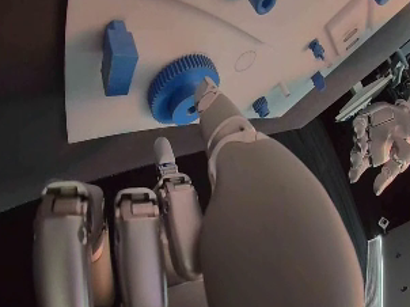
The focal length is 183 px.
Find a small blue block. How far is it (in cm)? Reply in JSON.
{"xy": [118, 57], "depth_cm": 6.5}
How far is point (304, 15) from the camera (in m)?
0.13
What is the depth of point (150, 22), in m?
0.08
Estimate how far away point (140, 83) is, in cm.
11.6
